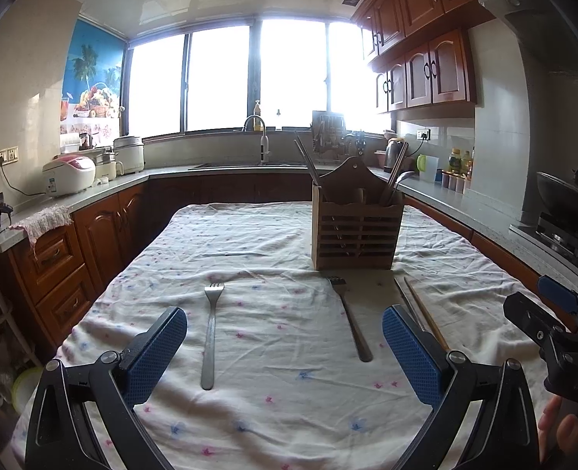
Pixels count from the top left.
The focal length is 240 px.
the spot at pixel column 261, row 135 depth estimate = 71 inches
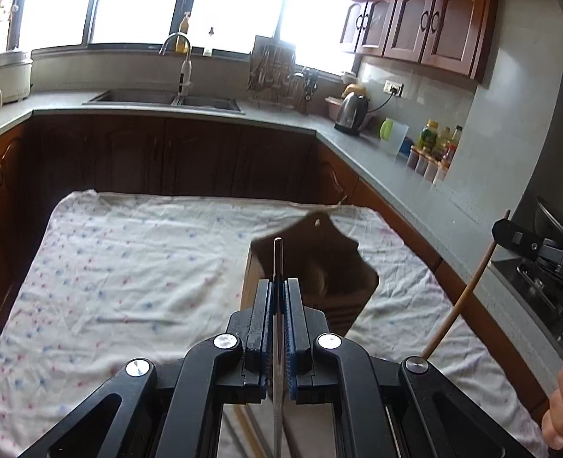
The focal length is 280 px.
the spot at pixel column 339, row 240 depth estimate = 14 inches
